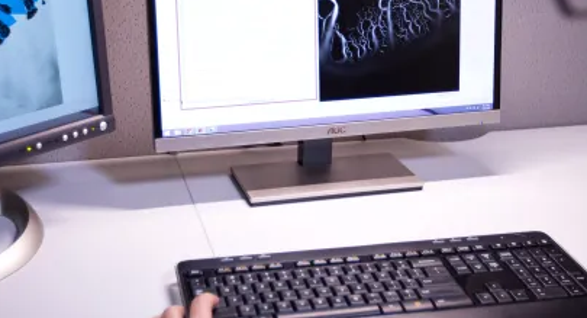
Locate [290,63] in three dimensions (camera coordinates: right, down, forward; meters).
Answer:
(0.00, -0.14, 1.25)

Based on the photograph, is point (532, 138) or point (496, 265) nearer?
point (496, 265)

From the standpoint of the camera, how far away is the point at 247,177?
132 cm

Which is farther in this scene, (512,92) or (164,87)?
(512,92)

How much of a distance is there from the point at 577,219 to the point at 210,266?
540 millimetres

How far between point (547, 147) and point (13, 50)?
91 cm

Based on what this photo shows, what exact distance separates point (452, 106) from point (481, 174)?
129mm

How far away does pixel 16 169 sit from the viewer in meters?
1.37

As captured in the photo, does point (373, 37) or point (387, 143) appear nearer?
point (373, 37)

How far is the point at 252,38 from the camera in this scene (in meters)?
1.22

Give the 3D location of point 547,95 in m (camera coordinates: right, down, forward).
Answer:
(0.46, -0.12, 1.62)

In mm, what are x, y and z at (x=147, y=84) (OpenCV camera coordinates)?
(-239, -121, 1399)

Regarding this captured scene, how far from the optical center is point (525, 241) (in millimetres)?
1084

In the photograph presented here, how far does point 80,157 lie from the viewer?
141cm

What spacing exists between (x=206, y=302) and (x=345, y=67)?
486 mm

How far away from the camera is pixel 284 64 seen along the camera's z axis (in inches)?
49.1

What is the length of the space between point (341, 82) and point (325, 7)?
4.4 inches

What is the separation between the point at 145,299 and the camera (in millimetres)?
995

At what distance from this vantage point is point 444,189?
4.36 ft

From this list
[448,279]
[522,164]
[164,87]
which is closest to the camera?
[448,279]

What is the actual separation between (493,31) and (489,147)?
0.85 ft

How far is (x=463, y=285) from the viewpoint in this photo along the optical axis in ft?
3.24

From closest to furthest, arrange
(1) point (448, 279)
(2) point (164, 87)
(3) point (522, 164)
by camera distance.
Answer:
(1) point (448, 279) → (2) point (164, 87) → (3) point (522, 164)
